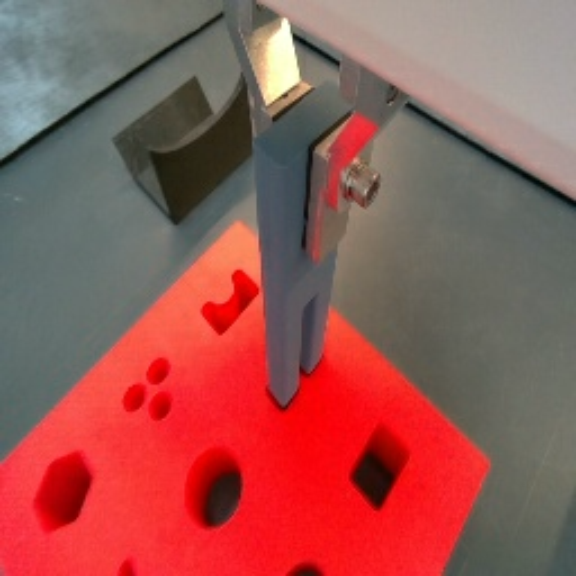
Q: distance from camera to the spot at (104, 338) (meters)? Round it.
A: 0.32 m
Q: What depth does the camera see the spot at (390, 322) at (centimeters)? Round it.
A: 31 cm
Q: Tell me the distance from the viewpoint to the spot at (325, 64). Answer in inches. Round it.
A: 19 in
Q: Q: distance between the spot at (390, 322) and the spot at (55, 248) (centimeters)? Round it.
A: 35 cm
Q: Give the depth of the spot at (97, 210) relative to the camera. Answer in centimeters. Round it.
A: 39 cm
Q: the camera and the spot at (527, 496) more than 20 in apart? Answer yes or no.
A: no
